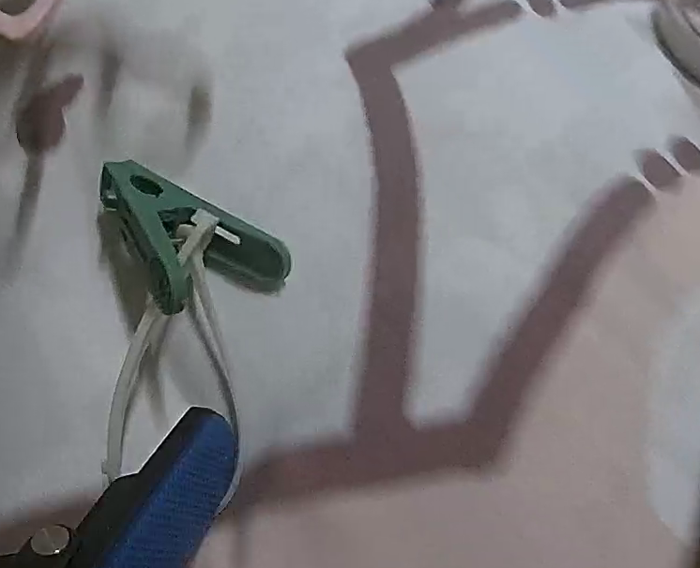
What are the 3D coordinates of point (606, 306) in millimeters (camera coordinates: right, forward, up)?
(55, 117, -5)

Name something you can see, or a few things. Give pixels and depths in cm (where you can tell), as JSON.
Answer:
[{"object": "green clip", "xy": [151, 221], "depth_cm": 12.0}, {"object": "white cord", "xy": [131, 366]}]

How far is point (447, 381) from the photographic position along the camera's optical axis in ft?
0.365

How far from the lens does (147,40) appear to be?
167 mm

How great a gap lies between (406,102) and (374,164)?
0.079ft

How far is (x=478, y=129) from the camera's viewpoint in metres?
0.145

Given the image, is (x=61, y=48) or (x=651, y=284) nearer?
(x=651, y=284)

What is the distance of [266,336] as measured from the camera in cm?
11.8

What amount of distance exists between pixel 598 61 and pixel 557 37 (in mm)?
16

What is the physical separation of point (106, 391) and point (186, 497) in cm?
3.5

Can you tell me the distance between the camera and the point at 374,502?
0.101 m

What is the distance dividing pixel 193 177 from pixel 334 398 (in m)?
0.066

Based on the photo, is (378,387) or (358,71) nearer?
(378,387)

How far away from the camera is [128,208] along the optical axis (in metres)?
0.123

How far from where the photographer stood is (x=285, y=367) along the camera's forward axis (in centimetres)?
11.5

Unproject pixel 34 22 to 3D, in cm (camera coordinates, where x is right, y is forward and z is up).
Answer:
(-6.6, 9.5, 4.9)

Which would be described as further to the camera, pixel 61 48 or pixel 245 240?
pixel 61 48

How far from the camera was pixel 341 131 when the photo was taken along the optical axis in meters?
0.145
